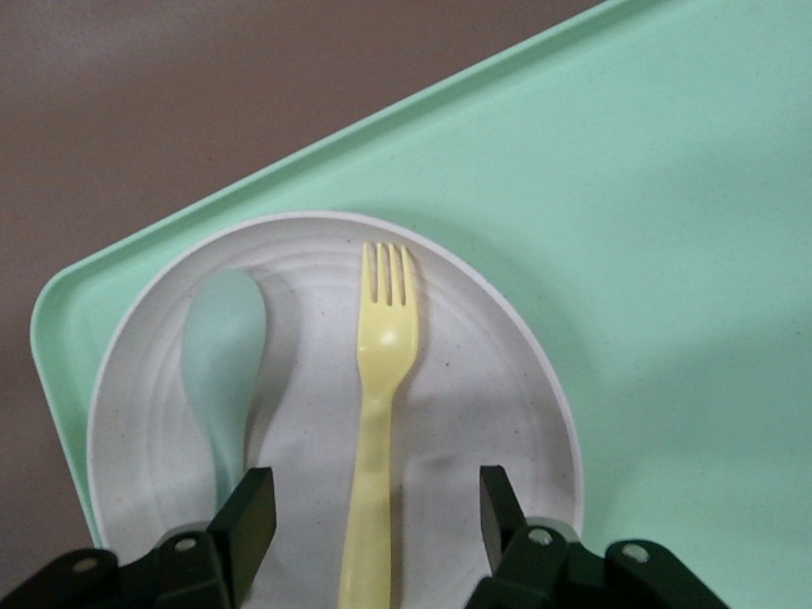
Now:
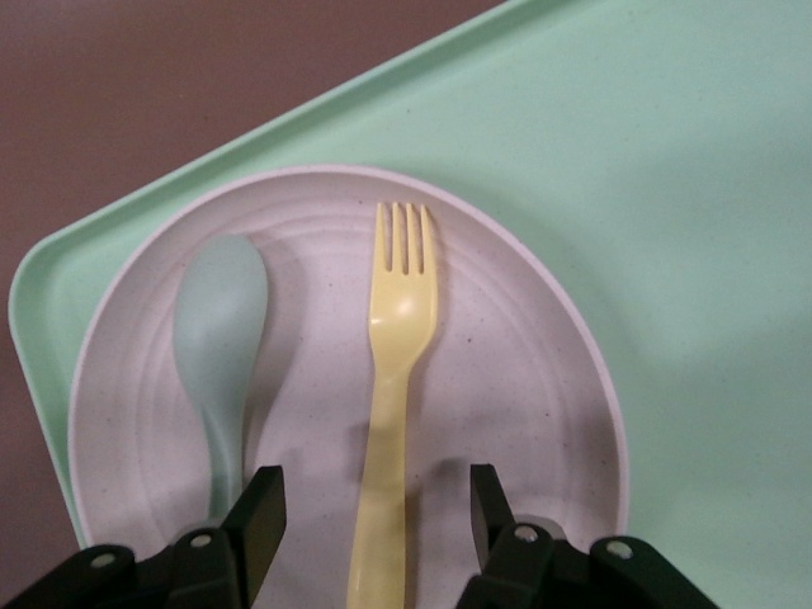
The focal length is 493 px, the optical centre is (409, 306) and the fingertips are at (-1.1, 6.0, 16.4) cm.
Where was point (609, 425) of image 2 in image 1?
[566, 442]
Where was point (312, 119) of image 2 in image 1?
[306, 165]
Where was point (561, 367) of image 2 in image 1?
[527, 389]
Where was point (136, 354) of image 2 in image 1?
[147, 376]
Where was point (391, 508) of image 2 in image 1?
[378, 514]
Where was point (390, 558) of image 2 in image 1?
[378, 560]
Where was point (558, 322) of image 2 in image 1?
[523, 352]
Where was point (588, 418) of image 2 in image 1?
[550, 434]
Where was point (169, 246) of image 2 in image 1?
[177, 280]
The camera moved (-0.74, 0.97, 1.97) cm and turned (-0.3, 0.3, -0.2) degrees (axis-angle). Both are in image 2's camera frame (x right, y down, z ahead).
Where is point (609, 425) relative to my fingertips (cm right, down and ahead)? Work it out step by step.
In image 1: (566, 442)
Lens distortion: small
Corrected for the turn = (566, 442) rotated by (0.3, -0.3, 0.2) degrees = (562, 440)
Parallax in x = 562 - 609 = -47 px
Pixels from centre = 562 - 409 = 153 px
Depth = (focal length · move right - pixels from centre · move ahead) / parallax = (493 · (-0.74) - 153 · 1.97) / (-47) = (-364.82 - 301.41) / (-47) = -666.23 / (-47) = 14.2 cm
Right of the camera = (x - centre x) · depth / focal length = (609 - 409) · 14.2 / 493 = 5.8 cm
Down from the camera = (y - centre y) · depth / focal length = (425 - 306) · 14.2 / 493 = 3.4 cm
From the fingertips = (right, down, depth) - fingertips = (5.8, 3.4, 14.2) - (-1.1, 6.0, 16.4) = (6.9, -2.6, -2.2) cm
Between the fingers? no
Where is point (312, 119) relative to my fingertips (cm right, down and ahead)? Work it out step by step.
In image 1: (306, 165)
Lens distortion: small
Corrected for the turn = (306, 165) rotated by (0.3, -0.3, 0.2) degrees = (304, 162)
Parallax in y = 162 - 119 = 43 px
Pixels from centre = 162 - 306 = -144 px
Depth = (focal length · move down - pixels from centre · move ahead) / parallax = (493 · 0.97 - (-144) · 1.97) / 43 = (478.21 - (-283.68)) / 43 = 761.89 / 43 = 17.7 cm
Right of the camera = (x - centre x) · depth / focal length = (312 - 409) · 17.7 / 493 = -3.5 cm
Down from the camera = (y - centre y) · depth / focal length = (119 - 306) · 17.7 / 493 = -6.7 cm
From the fingertips = (right, down, depth) - fingertips = (-3.5, -6.7, 17.7) - (-1.1, 6.0, 16.4) = (-2.4, -12.7, 1.3) cm
Between the fingers? no
